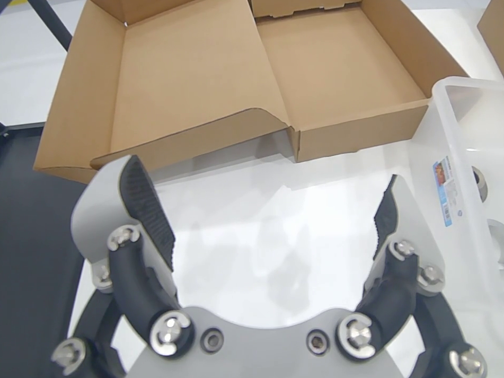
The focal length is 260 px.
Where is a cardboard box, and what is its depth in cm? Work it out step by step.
Position in the image: (170, 73)
Edges: (60, 76), (436, 39)
Apparent size = √((436 - 60)² + (76 - 39)²) = 378 px
Physical size ≈ 44.0 cm
Distance from the camera = focal length × physical size / apparent size = 260 × 44.0 / 378 = 30.3 cm
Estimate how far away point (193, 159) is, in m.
0.31
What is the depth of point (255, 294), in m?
0.24
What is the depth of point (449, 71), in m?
0.28
